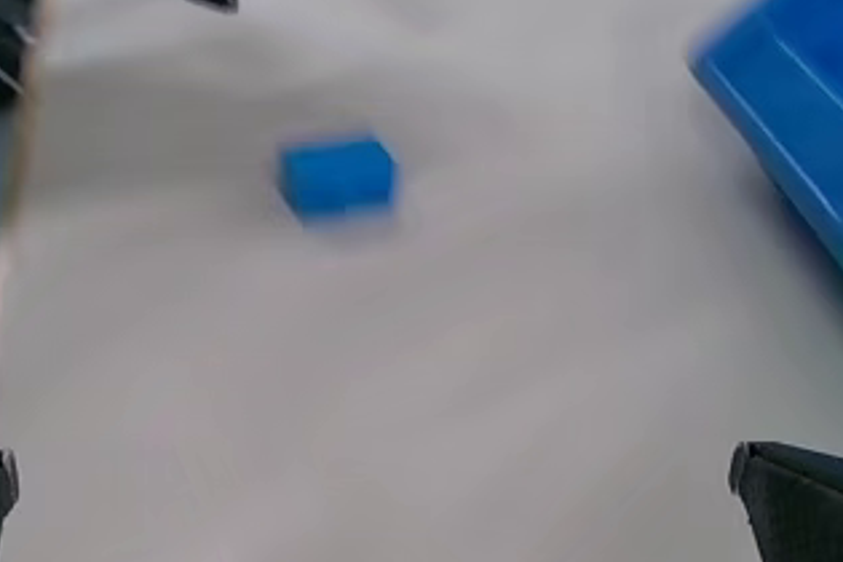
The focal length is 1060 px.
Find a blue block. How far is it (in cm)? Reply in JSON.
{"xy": [341, 177], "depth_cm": 30.9}
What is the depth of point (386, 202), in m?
0.32
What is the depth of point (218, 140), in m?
0.36
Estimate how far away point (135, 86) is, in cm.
39.0
